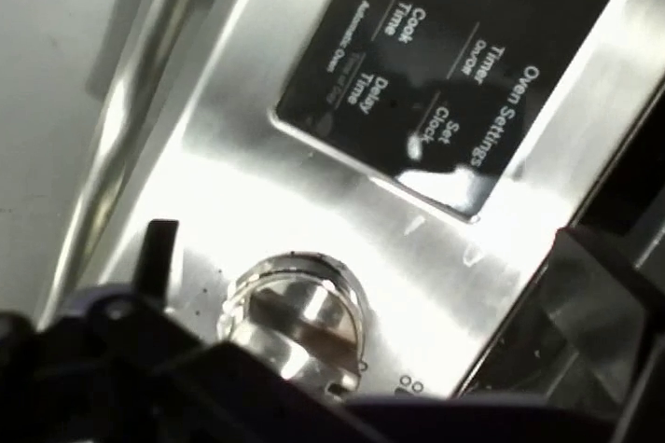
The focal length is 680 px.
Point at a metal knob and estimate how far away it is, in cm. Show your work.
Position in the image: (298, 311)
Endpoints: (234, 281), (364, 346)
Size in the image = sqrt((364 - 234)^2 + (346 - 281)^2) = 145 px
Actual size ≈ 4.9 cm
Depth = focal length * actual size / size in the image = 680 * 4.9 / 145 = 23.0 cm
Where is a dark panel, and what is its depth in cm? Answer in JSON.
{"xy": [421, 26], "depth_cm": 22.0}
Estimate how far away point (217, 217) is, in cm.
23.9
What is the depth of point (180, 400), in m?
0.091
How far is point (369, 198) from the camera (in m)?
0.234
